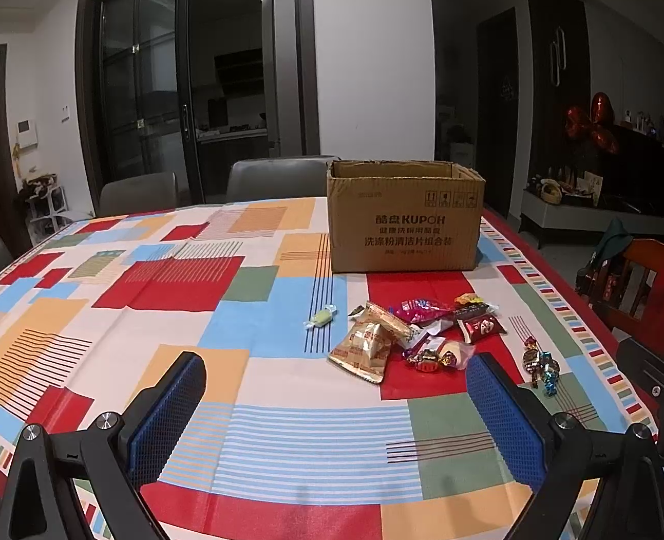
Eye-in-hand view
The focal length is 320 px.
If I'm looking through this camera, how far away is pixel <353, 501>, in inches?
Estimated at 7.6 inches.
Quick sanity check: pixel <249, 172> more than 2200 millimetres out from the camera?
no
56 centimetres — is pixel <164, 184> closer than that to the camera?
no
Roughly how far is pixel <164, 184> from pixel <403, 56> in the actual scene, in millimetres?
They're about 1241 millimetres apart.
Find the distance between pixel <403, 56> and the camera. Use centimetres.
Close to 127.2 centimetres.
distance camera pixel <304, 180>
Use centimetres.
92.3 centimetres, roughly.
